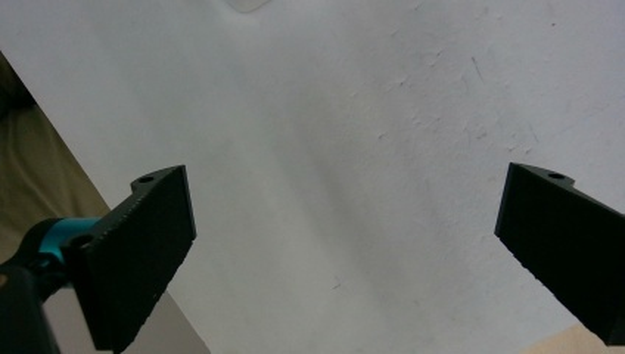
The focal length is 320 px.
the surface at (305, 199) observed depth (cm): 19.7
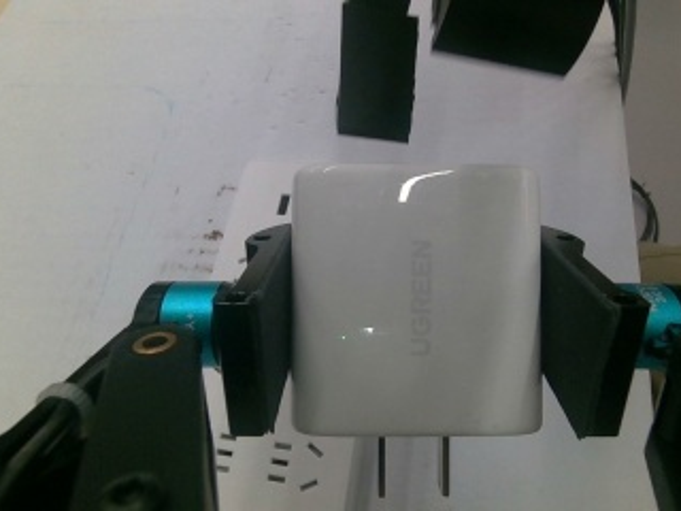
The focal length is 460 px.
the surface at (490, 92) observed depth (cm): 29.7
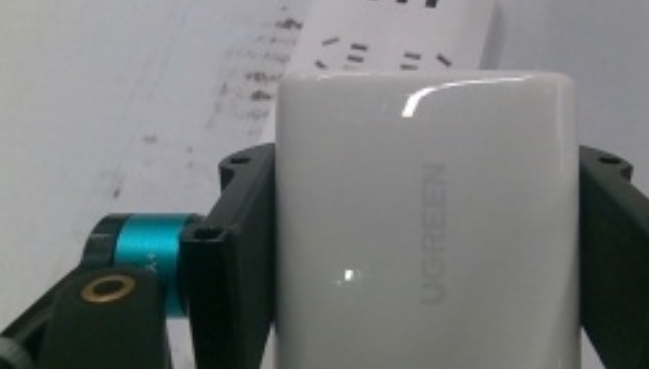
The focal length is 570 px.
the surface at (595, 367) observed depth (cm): 21.5
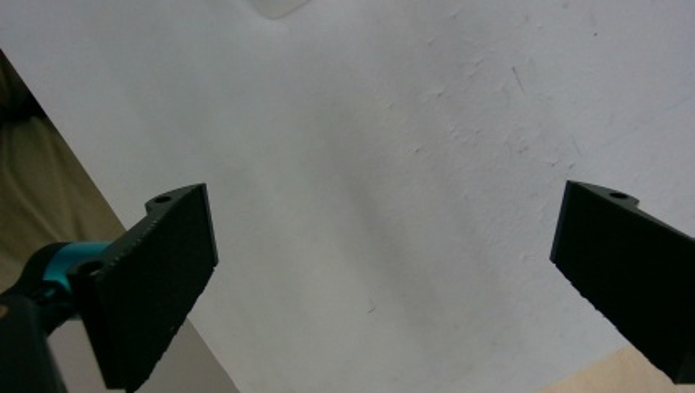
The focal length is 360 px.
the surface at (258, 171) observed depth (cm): 20.1
